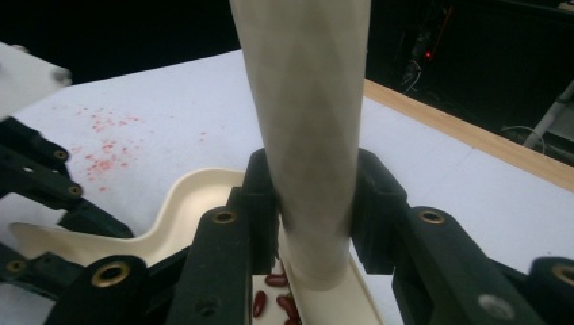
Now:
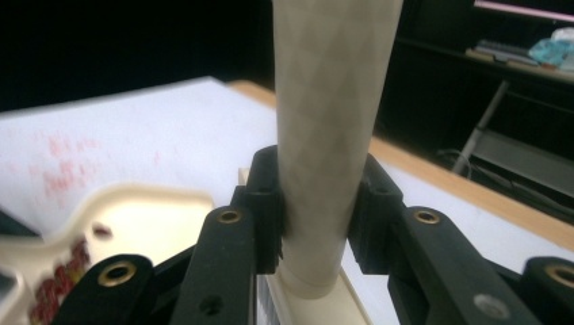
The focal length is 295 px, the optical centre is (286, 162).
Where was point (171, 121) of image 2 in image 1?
[217, 93]
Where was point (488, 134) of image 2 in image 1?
[570, 108]
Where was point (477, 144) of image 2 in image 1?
[555, 119]
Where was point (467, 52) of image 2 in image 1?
[561, 5]
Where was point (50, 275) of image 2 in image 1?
hidden
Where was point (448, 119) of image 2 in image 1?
[519, 90]
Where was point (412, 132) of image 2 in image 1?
[472, 104]
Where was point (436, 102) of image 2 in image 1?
[505, 70]
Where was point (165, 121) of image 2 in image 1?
[211, 93]
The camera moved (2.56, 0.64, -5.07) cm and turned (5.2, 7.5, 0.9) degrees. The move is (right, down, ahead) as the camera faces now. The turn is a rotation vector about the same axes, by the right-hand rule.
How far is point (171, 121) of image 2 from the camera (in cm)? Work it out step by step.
In image 1: (217, 93)
Lens distortion: small
Without the rotation = (217, 93) rotated by (-5.2, -7.5, -0.9) degrees = (175, 120)
Disparity in x = 175 - 171 = 4 px, too small to triangulate
Estimated depth ≈ 42.9 cm
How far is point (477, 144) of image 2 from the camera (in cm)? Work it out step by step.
In image 1: (555, 119)
Lens distortion: small
Without the rotation = (555, 119) rotated by (-5.2, -7.5, -0.9) degrees = (489, 146)
Disparity in x = 489 - 477 = 12 px
Pixels from centre = 489 - 286 = 203 px
Depth = (focal length * move right - pixels from centre * move ahead) / disparity = (295 * 2.56 - 203 * (-5.07)) / 12 = (755.2 - (-1029.21)) / 12 = 1784.41 / 12 = 148.7 cm
